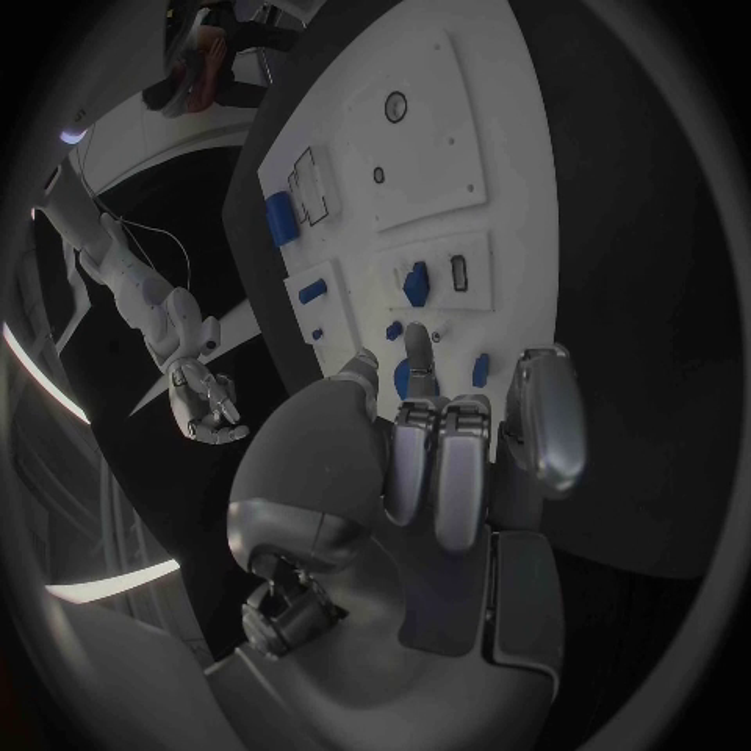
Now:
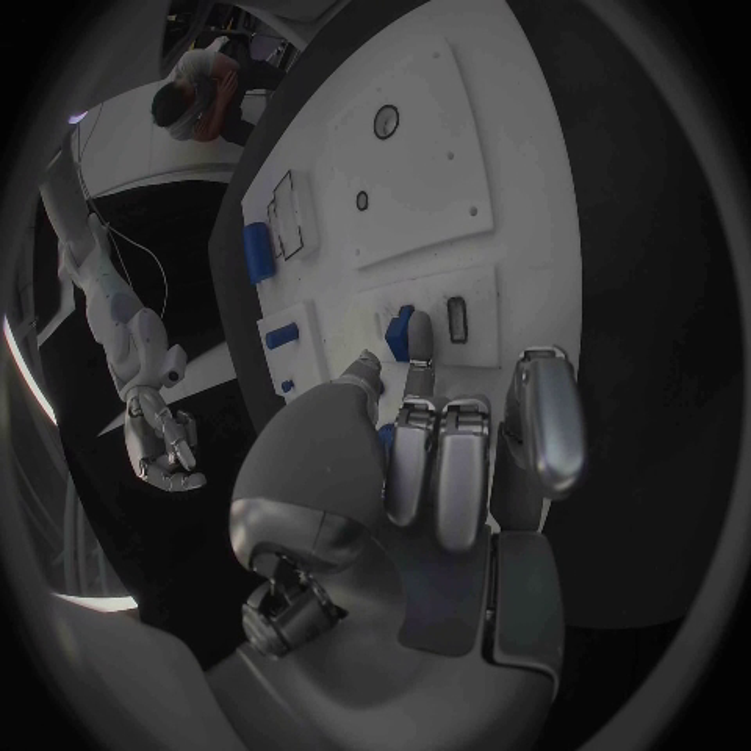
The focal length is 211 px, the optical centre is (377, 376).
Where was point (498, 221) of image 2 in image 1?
[490, 195]
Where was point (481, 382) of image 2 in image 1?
[480, 323]
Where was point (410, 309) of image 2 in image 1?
[422, 264]
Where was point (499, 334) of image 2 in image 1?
[493, 284]
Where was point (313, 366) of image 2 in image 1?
[341, 315]
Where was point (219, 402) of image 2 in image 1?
[244, 360]
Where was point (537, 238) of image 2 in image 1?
[523, 209]
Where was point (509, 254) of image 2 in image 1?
[500, 221]
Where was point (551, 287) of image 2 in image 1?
[534, 248]
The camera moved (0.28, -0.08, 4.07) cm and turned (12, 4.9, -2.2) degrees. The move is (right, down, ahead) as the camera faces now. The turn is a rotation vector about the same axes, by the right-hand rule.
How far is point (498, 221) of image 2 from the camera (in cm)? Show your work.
In image 1: (490, 195)
Lens distortion: too large to triangulate
Depth by eye ~ 9.4 cm
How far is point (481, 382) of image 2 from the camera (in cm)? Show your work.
In image 1: (480, 323)
Lens distortion: too large to triangulate
Depth by eye ~ 13.1 cm
